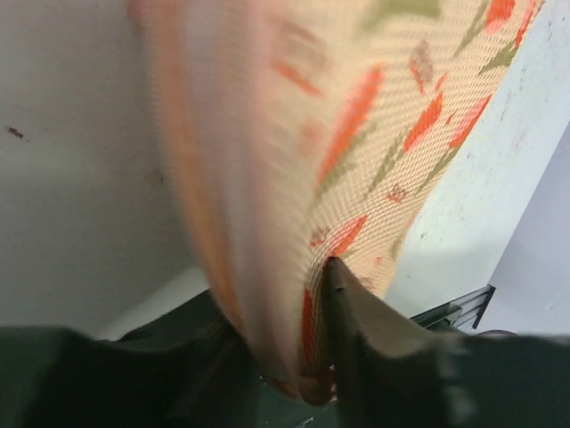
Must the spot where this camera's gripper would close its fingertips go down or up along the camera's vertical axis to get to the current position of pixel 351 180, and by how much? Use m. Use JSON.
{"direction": "up", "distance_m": 0.031}

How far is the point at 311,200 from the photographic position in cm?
12.1

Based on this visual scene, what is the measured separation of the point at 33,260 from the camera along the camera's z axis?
112mm

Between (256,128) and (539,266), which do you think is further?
(539,266)

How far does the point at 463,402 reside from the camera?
0.029 m

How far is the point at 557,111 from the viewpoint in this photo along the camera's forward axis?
0.509 m

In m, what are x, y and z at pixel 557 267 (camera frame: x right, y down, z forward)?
(0.479, 0.093, 0.642)

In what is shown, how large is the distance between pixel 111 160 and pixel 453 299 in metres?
0.516

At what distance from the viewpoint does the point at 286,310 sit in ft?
0.354

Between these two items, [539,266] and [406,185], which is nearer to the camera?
[406,185]

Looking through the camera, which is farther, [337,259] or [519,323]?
[519,323]

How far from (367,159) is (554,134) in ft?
1.853

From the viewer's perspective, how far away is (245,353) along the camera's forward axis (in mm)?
96

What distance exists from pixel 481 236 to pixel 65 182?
1.626ft

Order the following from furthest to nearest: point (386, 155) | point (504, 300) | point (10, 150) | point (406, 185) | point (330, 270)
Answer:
point (504, 300), point (406, 185), point (386, 155), point (330, 270), point (10, 150)

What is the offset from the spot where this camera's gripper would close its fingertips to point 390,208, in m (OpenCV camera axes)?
(0.046, -0.022, 0.032)

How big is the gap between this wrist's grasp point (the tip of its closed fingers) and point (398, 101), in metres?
0.077

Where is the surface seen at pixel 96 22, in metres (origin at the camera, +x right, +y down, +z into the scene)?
(-0.047, -0.048, 0.099)

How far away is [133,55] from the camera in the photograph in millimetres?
108

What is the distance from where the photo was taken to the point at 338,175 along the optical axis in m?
0.133

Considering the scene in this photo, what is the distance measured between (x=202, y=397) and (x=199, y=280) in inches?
3.97

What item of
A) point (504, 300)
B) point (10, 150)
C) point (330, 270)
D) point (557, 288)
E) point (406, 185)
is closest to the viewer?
point (10, 150)

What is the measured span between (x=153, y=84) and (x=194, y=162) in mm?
32

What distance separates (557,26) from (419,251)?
0.259 meters

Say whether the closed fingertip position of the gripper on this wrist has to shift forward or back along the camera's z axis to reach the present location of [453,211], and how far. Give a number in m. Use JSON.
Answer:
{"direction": "forward", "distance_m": 0.215}

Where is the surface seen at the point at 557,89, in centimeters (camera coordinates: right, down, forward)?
(34.0, -15.5, 45.8)

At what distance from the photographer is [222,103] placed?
0.327ft
